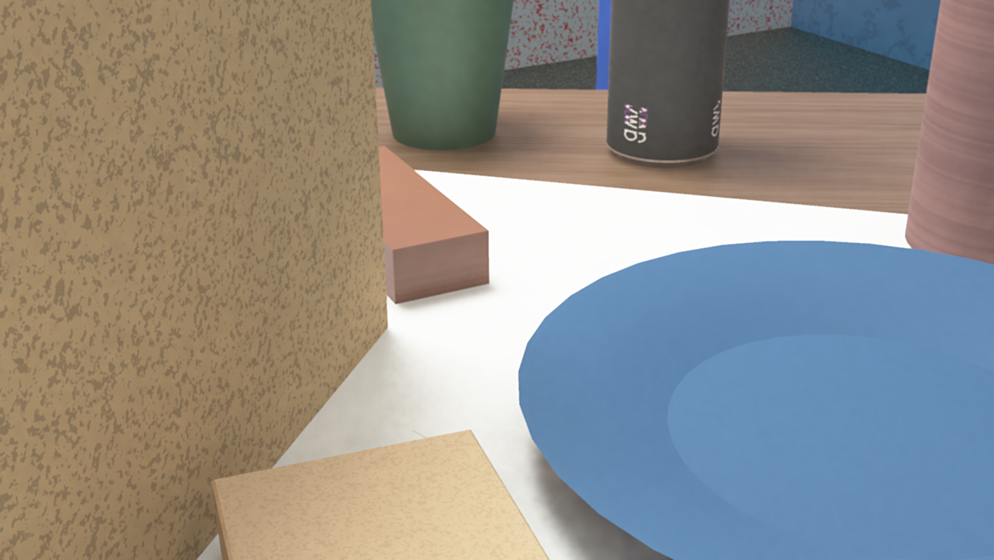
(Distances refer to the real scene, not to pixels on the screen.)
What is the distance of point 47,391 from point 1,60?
0.064m

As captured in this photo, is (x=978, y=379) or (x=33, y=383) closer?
(x=33, y=383)

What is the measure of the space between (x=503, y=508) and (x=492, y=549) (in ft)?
0.049

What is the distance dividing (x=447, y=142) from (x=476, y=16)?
63 millimetres

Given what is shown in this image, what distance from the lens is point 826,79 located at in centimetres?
333.2

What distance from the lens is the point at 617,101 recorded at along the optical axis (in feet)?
1.778

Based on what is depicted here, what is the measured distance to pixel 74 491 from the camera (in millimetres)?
239

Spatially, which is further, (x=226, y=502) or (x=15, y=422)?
(x=226, y=502)

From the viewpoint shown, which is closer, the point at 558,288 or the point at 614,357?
the point at 614,357

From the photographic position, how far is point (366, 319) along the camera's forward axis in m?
0.381

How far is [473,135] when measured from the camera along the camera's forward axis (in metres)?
0.571

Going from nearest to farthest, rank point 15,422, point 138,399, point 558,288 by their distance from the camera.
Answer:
point 15,422 → point 138,399 → point 558,288

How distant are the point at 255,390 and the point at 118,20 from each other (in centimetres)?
11.2

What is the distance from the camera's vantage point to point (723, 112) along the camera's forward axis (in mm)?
620

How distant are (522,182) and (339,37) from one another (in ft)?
0.651

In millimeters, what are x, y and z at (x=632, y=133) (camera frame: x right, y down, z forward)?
(62, -67, 540)

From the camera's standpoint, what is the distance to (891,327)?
386 mm

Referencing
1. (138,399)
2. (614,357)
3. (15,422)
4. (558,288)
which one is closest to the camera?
(15,422)

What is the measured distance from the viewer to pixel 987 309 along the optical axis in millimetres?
383

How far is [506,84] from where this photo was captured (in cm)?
330.5

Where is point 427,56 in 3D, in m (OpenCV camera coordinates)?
(-0.032, -0.103, 0.544)

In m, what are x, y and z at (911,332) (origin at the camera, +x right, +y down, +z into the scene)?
(0.135, 0.017, 0.383)

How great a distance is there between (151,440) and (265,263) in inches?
2.44
